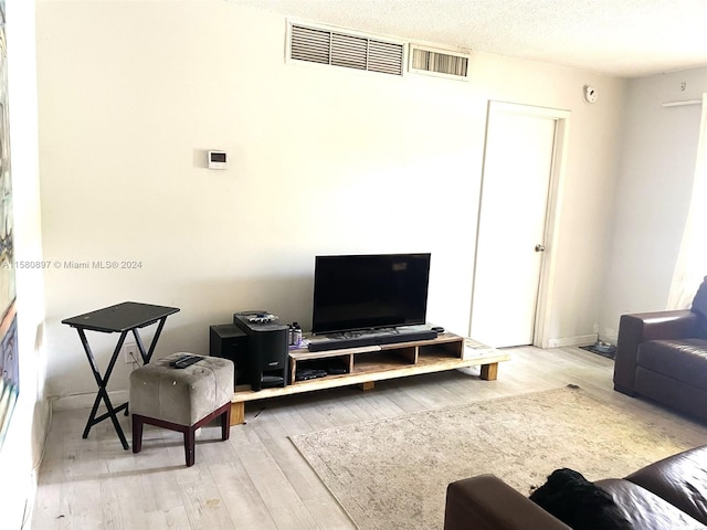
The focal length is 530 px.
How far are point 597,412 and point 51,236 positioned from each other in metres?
3.58

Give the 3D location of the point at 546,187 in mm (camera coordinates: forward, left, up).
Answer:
(4793, -1751, 707)

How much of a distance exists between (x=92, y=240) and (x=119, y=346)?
0.75 m

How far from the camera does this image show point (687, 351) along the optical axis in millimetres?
3438

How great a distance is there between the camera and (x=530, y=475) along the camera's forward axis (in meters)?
2.68

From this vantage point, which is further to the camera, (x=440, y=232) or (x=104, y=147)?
(x=440, y=232)

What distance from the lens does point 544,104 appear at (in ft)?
14.8

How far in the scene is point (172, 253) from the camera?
3.34 m

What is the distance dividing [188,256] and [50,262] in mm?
770

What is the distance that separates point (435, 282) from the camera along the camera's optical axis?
4281mm

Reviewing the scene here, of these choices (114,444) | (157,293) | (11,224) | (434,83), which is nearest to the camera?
(11,224)

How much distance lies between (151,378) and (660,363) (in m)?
3.22

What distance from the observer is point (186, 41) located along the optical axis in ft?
10.5

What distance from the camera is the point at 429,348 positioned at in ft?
13.4

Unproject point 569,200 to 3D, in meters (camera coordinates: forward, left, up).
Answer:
(4.84, -1.98, 0.59)

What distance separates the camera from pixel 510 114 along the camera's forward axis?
4438 millimetres

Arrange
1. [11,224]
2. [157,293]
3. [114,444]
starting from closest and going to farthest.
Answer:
[11,224]
[114,444]
[157,293]

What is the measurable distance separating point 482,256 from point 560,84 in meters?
1.66

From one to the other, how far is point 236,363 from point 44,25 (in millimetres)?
2157

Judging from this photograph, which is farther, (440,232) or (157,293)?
(440,232)

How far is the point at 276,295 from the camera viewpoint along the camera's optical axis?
368 cm

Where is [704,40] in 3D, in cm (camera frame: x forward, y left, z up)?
(360, -240, 154)
